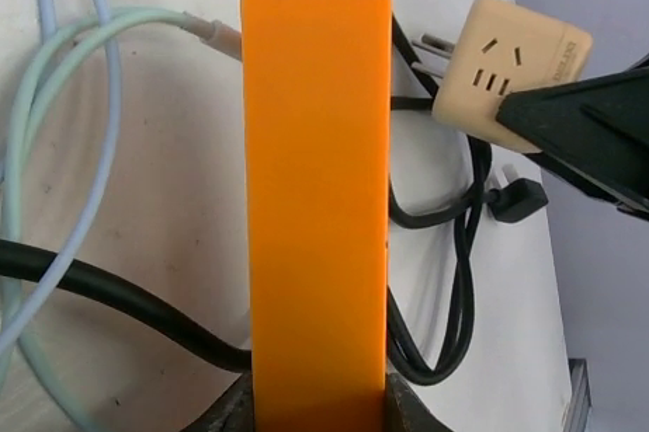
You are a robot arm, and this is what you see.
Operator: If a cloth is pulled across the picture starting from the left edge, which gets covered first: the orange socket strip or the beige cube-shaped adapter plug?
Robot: the orange socket strip
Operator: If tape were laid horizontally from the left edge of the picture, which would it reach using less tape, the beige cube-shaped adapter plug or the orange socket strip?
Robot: the orange socket strip
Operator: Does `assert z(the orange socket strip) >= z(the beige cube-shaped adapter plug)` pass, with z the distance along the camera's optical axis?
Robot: no
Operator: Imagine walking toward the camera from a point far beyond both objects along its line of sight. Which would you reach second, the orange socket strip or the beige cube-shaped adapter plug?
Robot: the orange socket strip
